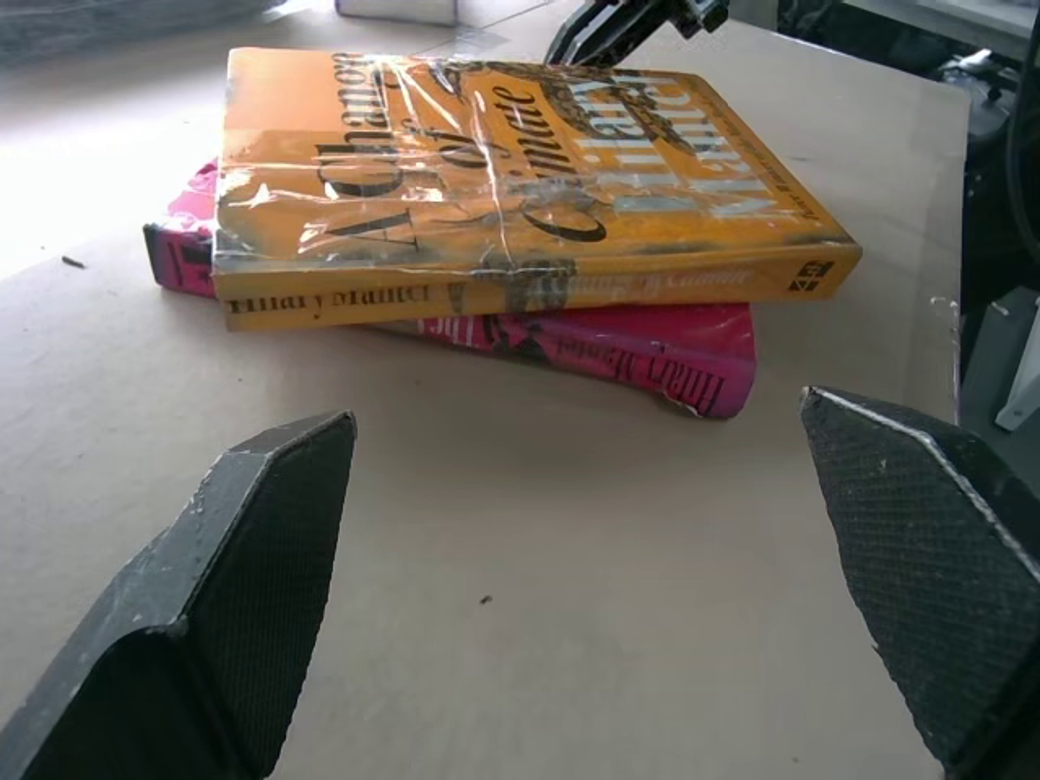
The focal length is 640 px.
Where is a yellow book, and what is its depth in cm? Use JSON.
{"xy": [398, 187], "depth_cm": 21.3}
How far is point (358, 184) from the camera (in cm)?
21.1
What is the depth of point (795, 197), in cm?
24.6
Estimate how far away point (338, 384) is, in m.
0.190
